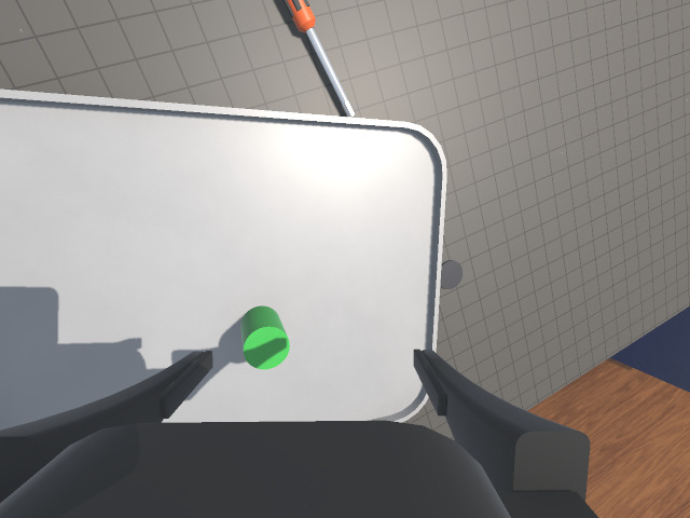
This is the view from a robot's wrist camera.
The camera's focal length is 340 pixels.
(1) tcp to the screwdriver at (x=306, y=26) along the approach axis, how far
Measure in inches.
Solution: about 4.2 in
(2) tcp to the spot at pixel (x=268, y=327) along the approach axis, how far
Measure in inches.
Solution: about 3.1 in
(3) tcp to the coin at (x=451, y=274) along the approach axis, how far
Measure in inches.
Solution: about 6.5 in
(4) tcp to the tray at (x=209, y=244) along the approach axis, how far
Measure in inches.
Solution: about 4.1 in
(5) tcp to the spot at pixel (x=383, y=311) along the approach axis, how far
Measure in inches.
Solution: about 5.8 in
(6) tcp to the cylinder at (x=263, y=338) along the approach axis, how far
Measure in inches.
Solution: about 3.1 in
